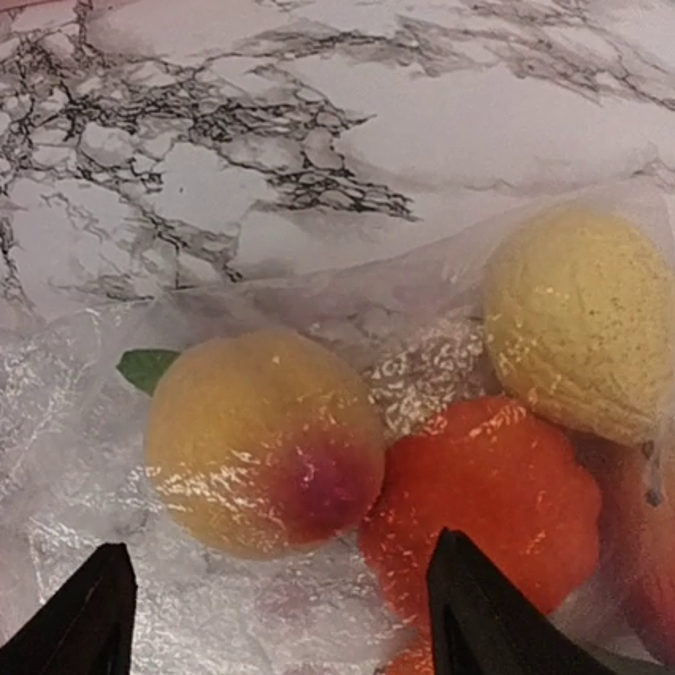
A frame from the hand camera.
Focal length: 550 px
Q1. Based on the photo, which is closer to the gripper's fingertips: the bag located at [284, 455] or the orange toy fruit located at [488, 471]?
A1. The bag

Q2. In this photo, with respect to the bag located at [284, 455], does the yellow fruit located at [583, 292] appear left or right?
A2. Right

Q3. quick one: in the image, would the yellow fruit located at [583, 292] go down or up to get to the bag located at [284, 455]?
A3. Down

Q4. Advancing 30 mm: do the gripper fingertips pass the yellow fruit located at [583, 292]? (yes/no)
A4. No

